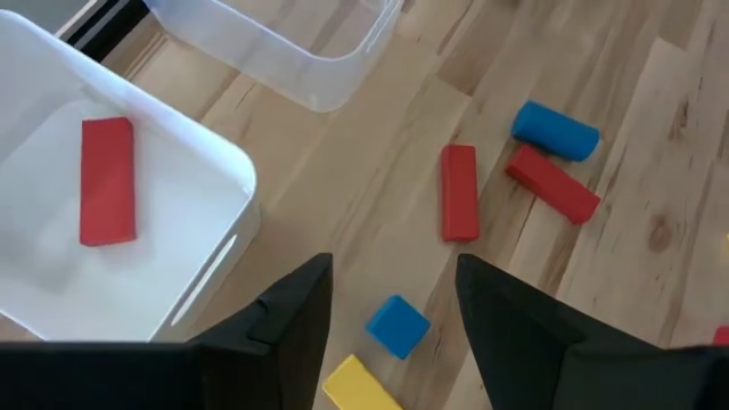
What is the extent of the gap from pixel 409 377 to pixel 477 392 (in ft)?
0.168

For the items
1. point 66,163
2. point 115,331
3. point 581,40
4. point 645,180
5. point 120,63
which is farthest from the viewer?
point 581,40

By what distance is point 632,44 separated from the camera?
0.367m

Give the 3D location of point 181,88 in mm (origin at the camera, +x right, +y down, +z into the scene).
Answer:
(-151, -98, 299)

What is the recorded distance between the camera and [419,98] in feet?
1.059

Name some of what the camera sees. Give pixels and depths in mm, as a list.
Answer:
- yellow block (359, 384): 249 mm
- small blue cube (398, 326): 241 mm

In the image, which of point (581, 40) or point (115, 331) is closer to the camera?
point (115, 331)

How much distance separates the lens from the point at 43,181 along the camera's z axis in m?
0.264

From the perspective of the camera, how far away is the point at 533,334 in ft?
0.227

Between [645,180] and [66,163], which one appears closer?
[66,163]

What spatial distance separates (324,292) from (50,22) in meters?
0.345

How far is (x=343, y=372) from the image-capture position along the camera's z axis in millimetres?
250

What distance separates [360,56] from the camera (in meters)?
0.247

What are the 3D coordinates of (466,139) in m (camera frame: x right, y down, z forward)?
(0.086, -0.059, 0.318)

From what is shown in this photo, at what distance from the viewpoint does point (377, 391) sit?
0.819 ft

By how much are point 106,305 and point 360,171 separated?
204mm

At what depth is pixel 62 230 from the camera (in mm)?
257

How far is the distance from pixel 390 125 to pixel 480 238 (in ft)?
0.391
